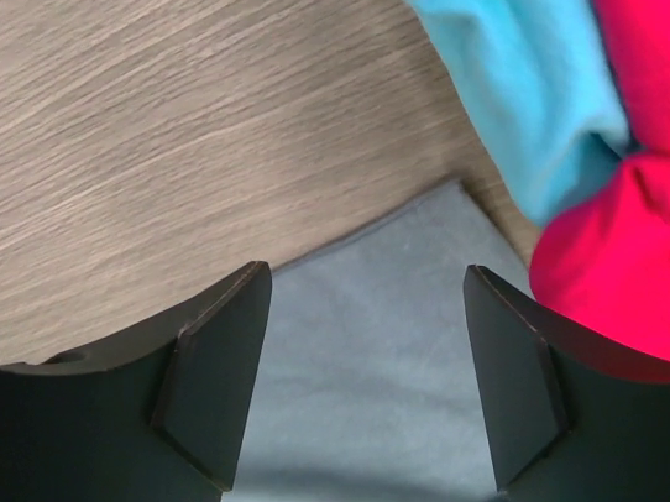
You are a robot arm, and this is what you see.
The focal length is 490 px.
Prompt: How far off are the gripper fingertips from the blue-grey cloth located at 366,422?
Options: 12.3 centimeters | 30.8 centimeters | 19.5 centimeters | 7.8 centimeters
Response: 12.3 centimeters

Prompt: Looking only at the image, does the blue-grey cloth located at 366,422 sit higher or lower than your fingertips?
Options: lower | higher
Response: lower

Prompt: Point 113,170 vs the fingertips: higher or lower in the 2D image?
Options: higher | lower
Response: higher

